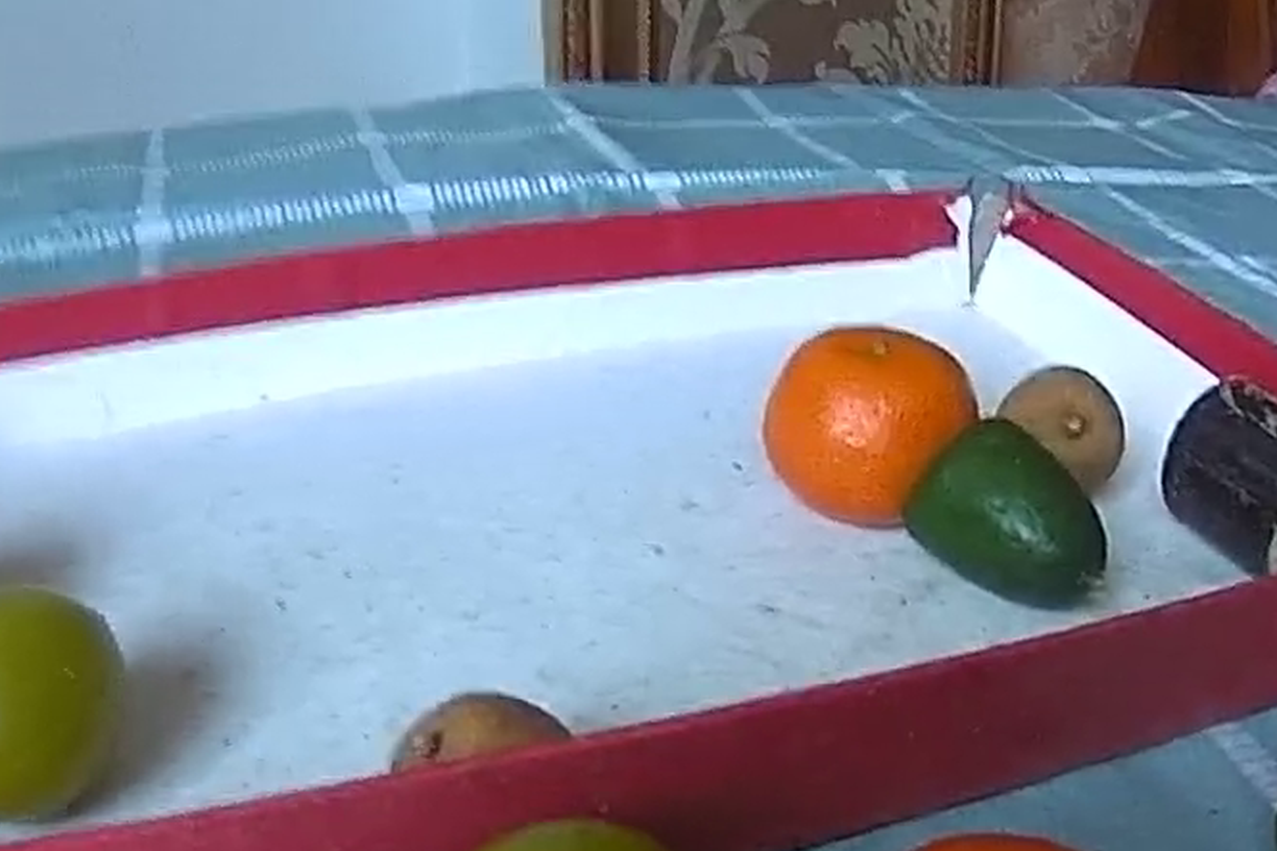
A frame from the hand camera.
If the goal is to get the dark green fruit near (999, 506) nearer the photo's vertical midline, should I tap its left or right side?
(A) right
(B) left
(A)
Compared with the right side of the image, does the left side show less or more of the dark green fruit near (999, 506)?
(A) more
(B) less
(B)
